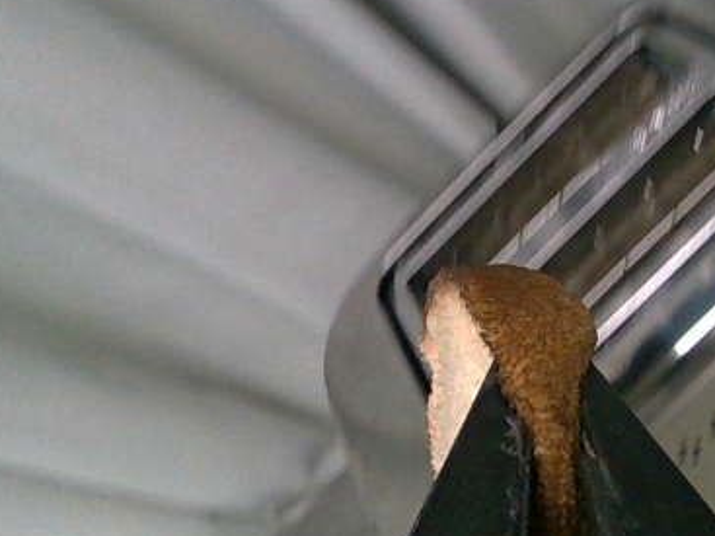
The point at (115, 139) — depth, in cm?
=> Approx. 38.4 centimetres.
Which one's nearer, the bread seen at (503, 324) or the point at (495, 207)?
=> The bread seen at (503, 324).
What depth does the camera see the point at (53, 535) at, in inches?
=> Approx. 20.2 inches.
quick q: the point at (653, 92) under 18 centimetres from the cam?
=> No.
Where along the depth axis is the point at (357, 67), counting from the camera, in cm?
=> Approx. 40.5 centimetres.
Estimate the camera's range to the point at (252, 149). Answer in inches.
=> Approx. 16.1 inches.
